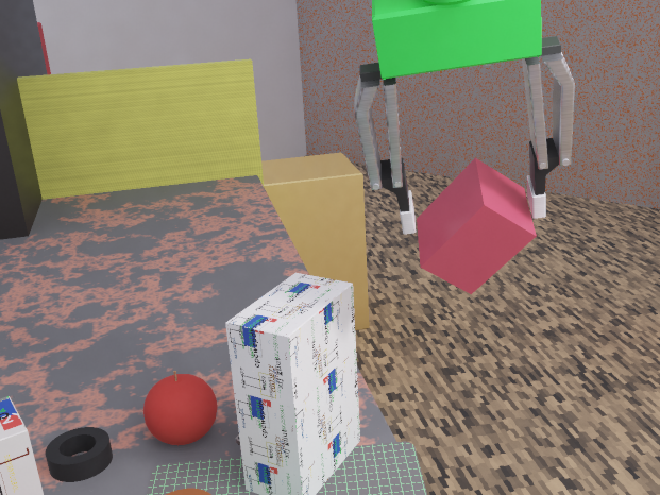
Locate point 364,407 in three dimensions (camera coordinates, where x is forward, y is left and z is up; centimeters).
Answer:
(76.2, -3.4, -16.0)

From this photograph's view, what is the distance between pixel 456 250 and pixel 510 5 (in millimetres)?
177

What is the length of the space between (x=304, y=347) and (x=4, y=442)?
23.6 centimetres

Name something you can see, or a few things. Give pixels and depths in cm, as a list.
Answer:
- box [295, 386]: 58.8 cm
- block [474, 227]: 52.1 cm

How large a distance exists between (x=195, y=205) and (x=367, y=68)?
0.948m

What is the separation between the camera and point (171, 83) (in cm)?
144.3

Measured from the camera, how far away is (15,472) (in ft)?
1.960

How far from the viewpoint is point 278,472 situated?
627 millimetres

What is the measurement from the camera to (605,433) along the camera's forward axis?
1880 mm

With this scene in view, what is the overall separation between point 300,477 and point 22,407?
347 millimetres

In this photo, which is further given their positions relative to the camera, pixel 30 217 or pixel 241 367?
pixel 30 217

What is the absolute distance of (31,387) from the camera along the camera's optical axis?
0.837 meters

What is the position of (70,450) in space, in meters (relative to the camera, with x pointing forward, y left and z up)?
(0.717, 0.240, -0.189)

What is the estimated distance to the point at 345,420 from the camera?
0.675 m

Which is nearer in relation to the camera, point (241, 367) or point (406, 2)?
point (406, 2)

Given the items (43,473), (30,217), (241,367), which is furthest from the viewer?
(30,217)

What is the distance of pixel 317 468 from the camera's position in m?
0.640

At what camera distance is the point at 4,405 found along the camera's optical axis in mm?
627
